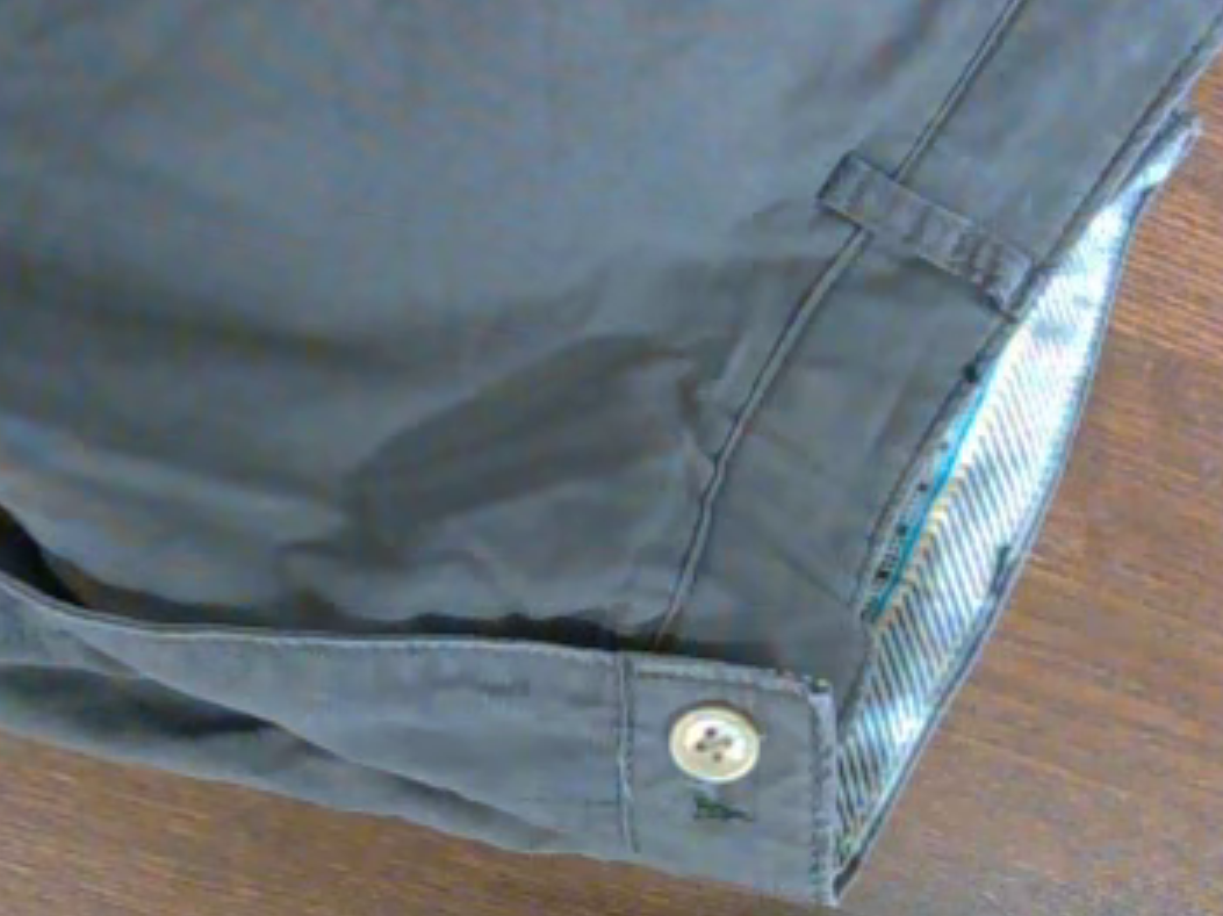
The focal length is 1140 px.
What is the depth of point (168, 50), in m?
0.200
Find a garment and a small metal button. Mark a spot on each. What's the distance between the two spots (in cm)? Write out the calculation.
Garment: pixel (364, 395), depth ≈ 20.3 cm
Small metal button: pixel (712, 736), depth ≈ 19.6 cm
Offset across the image ≈ 8.6 cm
Depth offset = 20.3 - 19.6 = 0.7 cm
Total distance = sqrt(offset across the image^2 + depth offset^2) = sqrt(8.6^2 + 0.7^2) = 8.6 cm
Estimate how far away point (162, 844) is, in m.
0.243
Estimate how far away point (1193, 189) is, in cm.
26.5
